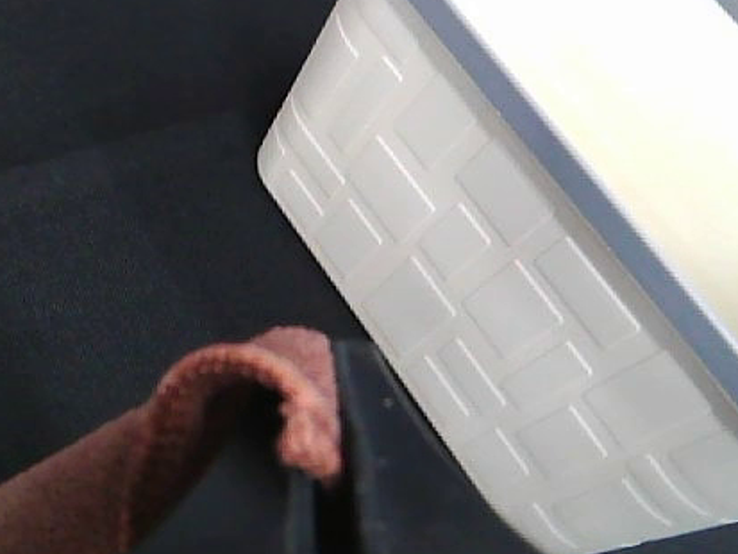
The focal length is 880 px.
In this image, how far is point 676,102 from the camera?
1.973 feet

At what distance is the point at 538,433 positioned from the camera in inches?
19.16

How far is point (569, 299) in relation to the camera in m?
0.434

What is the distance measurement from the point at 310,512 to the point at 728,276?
59.6cm

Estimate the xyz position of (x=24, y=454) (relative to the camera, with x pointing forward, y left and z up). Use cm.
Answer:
(41.9, 16.2, -8.3)

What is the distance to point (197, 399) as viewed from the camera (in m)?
0.105

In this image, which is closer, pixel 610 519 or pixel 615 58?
pixel 610 519

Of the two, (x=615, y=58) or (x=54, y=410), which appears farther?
(x=615, y=58)

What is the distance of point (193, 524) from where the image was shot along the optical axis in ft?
0.254

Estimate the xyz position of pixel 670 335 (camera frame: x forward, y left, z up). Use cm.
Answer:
(40.3, -13.2, -2.4)

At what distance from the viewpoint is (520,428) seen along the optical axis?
1.621ft

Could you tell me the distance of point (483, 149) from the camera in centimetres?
43.1

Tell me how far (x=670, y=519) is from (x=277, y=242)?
0.856 ft

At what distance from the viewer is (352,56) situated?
46.6 cm

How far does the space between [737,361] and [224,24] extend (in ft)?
1.328

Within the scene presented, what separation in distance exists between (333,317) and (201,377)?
441mm

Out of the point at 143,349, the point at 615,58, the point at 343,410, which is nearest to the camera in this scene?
the point at 343,410

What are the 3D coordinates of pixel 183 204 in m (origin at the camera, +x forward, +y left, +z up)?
(0.526, 0.112, 0.043)

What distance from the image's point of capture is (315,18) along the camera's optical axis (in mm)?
663

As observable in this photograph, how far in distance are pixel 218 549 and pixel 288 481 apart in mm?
13

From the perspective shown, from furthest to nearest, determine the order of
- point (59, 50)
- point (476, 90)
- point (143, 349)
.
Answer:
point (59, 50), point (143, 349), point (476, 90)

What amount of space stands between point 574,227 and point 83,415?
255mm

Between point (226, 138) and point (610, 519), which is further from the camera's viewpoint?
point (226, 138)
